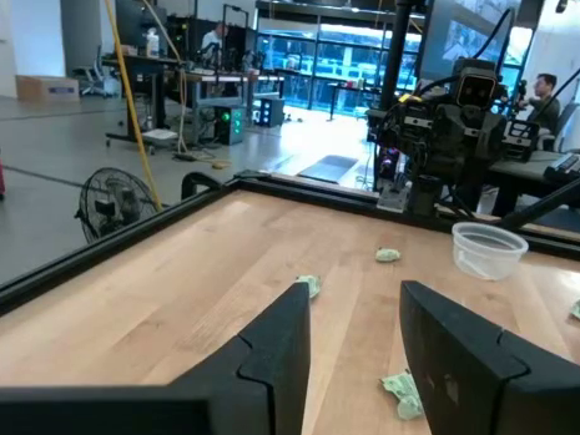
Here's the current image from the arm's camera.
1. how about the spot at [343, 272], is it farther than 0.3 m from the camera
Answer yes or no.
yes
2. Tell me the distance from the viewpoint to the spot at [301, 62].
5.13 m
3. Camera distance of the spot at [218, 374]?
0.06 m
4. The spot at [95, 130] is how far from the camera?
5.18 m
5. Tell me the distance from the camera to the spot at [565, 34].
4.55 m
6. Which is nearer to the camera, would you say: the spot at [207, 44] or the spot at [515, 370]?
the spot at [515, 370]
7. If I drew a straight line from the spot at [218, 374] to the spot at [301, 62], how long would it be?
5.45 m
